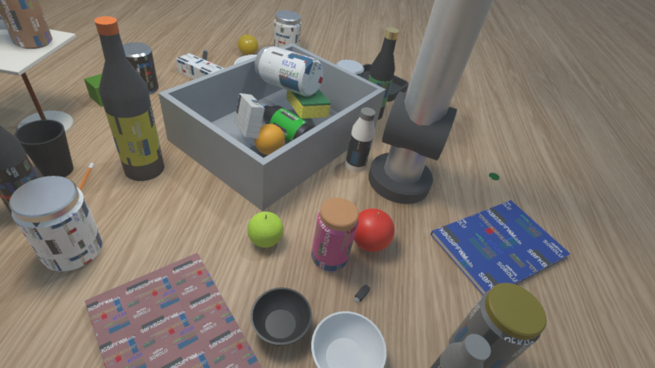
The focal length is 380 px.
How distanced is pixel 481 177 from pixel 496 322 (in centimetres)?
49.9

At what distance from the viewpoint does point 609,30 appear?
73.51 inches

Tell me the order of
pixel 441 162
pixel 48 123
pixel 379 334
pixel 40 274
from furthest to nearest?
pixel 441 162, pixel 48 123, pixel 40 274, pixel 379 334

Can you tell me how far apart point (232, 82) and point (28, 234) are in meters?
0.521

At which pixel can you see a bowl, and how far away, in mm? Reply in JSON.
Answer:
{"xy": [281, 316], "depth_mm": 593}

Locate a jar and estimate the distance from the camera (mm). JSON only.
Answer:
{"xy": [334, 234], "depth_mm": 593}

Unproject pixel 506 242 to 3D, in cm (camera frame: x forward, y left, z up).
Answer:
(75.6, -35.1, -11.4)

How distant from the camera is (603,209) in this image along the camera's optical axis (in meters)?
0.886

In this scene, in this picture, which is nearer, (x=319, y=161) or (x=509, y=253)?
(x=509, y=253)

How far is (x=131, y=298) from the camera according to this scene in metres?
0.574

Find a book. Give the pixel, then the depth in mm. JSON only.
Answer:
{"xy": [498, 246], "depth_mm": 745}

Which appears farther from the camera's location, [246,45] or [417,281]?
[246,45]

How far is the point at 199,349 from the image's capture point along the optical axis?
534 mm

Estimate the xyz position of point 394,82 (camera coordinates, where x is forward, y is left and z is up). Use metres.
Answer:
(1.186, -0.206, 0.312)

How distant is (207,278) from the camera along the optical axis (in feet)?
2.015

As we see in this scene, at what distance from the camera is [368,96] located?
87.7 centimetres

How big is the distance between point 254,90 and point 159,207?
0.408 m

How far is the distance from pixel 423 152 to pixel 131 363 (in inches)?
22.77

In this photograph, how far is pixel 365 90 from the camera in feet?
3.063

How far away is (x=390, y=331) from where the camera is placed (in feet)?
1.976
